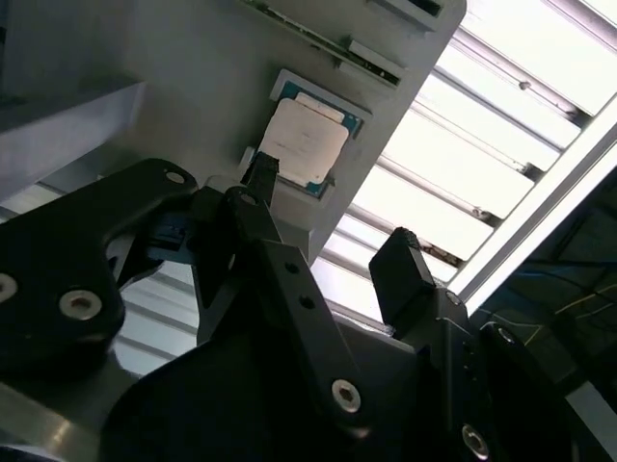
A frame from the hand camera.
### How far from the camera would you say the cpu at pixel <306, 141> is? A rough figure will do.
Approximately 22 centimeters.

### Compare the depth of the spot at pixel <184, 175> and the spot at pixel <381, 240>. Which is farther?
The spot at pixel <381, 240> is farther.

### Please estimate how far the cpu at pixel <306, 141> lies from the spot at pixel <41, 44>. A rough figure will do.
About 16 centimeters, straight-line.

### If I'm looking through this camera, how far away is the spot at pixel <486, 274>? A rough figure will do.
That's 28 centimeters.

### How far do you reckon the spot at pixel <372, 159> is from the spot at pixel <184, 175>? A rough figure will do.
Straight line: 15 centimeters.

